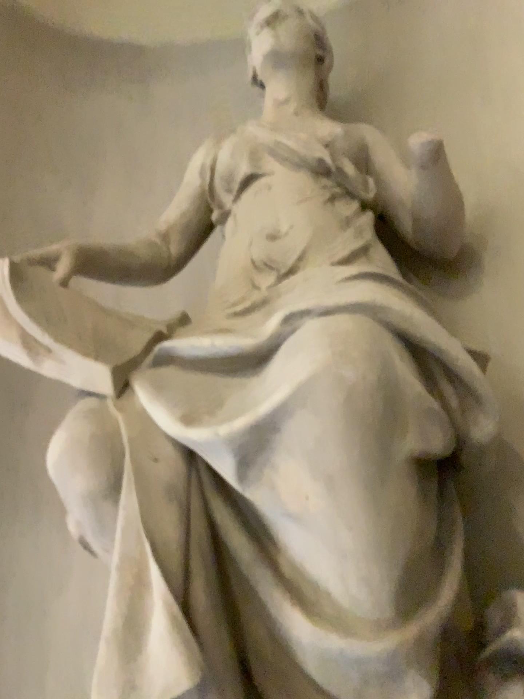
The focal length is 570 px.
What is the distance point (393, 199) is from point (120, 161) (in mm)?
1594

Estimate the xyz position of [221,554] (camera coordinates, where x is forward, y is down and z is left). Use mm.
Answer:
(1260, 454, 92)

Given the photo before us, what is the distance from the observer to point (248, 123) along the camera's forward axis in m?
2.37

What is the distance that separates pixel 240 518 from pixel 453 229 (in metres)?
1.38

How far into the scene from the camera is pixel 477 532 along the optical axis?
2.00m

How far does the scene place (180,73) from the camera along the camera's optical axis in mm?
3371

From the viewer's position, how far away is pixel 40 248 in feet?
5.69

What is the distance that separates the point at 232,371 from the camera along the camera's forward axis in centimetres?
137

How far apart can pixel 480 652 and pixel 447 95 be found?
2278mm

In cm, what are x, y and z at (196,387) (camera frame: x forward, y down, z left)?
(132, 9, 15)

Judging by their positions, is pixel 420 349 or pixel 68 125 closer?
pixel 420 349

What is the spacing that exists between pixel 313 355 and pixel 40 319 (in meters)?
0.78

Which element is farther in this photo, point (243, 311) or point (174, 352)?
point (243, 311)

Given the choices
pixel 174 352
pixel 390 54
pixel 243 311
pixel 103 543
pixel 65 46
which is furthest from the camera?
pixel 65 46

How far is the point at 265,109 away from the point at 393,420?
1.74 meters

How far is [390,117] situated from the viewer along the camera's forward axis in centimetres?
280

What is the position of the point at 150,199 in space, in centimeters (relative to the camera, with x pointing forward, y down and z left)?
(305, -79, 60)

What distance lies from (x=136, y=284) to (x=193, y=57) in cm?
197

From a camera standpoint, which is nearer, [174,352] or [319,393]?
[319,393]

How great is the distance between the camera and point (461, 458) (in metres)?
1.45

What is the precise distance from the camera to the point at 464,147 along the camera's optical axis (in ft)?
8.10

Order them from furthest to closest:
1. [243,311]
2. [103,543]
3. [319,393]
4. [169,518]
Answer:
[243,311], [103,543], [169,518], [319,393]

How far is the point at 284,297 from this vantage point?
4.91ft
